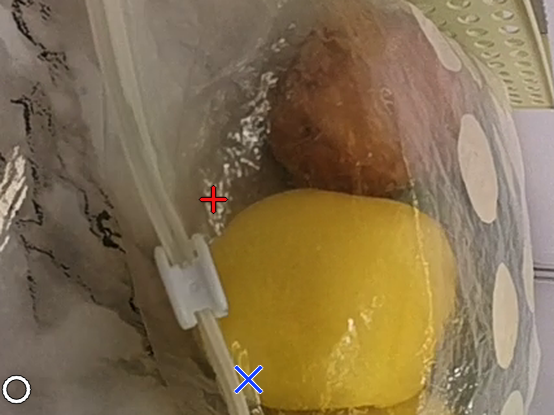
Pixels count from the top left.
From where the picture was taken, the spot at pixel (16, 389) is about 78 millimetres away.
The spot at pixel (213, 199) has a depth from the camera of 93 millimetres.
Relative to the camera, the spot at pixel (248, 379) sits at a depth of 85 millimetres.
